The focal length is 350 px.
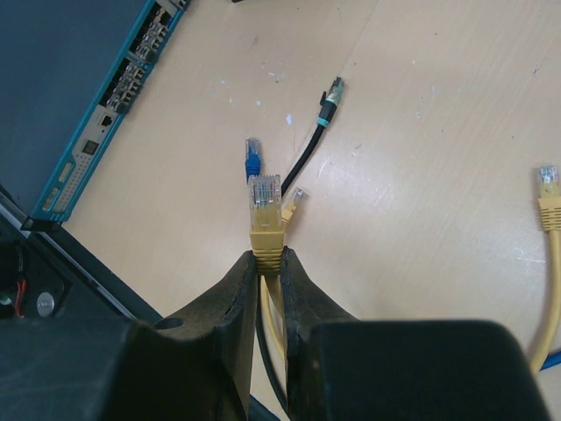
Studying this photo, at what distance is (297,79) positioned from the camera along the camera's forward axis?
32.2 centimetres

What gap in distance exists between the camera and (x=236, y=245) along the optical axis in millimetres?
326

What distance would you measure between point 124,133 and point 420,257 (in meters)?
0.342

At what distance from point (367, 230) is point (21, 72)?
45.0 cm

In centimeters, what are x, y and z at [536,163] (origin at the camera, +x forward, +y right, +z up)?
(24.2, 18.0, 3.5)

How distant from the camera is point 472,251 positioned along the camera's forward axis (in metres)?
0.251

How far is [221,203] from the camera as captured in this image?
337mm

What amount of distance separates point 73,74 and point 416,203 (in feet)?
1.259

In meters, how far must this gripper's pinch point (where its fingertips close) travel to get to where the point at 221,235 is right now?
0.192

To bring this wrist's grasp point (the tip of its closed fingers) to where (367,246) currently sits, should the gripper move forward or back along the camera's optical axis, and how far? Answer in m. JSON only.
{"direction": "forward", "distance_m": 0.131}

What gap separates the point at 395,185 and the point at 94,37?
356 mm

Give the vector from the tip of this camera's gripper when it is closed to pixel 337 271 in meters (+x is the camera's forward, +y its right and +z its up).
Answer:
(0.137, 0.051, -0.029)

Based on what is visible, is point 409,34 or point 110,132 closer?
point 409,34

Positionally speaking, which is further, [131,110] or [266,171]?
[131,110]

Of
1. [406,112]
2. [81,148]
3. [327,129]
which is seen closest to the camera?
[406,112]

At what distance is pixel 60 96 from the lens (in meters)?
0.384

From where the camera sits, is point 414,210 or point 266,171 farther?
point 266,171

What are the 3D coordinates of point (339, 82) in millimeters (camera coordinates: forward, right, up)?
(299, 50, 113)

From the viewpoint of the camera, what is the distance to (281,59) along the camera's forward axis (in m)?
0.332

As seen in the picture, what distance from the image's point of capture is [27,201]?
1.259 ft

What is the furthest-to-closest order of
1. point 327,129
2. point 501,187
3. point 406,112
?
1. point 327,129
2. point 406,112
3. point 501,187

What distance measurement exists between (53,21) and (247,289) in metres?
0.473

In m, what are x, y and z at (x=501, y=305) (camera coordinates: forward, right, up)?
(0.240, 0.154, -0.065)

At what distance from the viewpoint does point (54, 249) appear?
420mm

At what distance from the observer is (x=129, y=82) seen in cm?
37.9

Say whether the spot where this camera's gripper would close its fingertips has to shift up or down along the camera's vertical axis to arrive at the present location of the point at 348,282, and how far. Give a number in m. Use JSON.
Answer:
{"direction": "down", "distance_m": 0.038}

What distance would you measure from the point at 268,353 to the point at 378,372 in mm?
290
